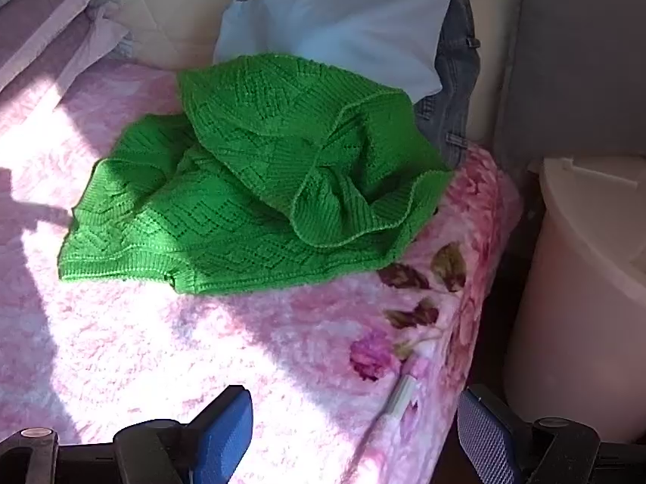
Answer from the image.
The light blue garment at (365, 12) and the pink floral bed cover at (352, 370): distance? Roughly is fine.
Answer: My estimate is 18 inches.
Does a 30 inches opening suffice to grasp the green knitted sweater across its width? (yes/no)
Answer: yes
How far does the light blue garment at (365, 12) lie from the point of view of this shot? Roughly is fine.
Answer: The light blue garment at (365, 12) sits about 28 inches away.
